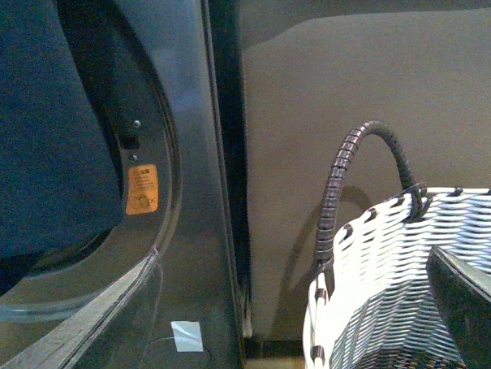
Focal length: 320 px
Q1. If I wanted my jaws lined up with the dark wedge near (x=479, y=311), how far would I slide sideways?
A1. Taken left-right from the claw, the dark wedge near (x=479, y=311) is located 46 mm to the right.

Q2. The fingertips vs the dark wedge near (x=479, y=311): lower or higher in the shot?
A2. In the shot, the fingertips appear higher than the dark wedge near (x=479, y=311).

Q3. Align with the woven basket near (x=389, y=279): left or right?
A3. To center on the woven basket near (x=389, y=279), the arm must translate right.

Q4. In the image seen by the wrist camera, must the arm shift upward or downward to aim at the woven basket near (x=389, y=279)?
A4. Seen from the hand camera, aiming at the woven basket near (x=389, y=279) calls for a shift down.

